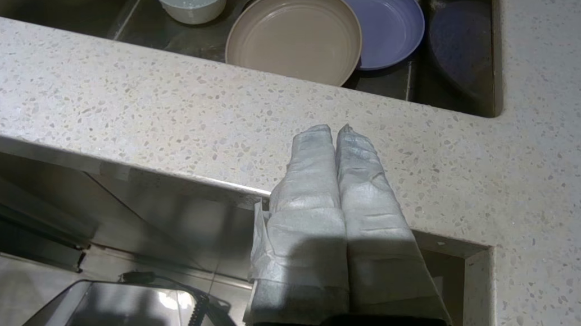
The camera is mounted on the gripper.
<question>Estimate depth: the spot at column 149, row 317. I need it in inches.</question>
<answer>28.3 in</answer>
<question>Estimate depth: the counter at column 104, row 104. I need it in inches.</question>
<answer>10.2 in</answer>
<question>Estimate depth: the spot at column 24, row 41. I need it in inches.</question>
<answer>11.1 in</answer>
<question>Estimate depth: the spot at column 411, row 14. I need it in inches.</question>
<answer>21.2 in</answer>
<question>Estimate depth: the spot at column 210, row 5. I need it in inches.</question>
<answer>21.2 in</answer>
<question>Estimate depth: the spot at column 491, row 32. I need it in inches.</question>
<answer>11.9 in</answer>
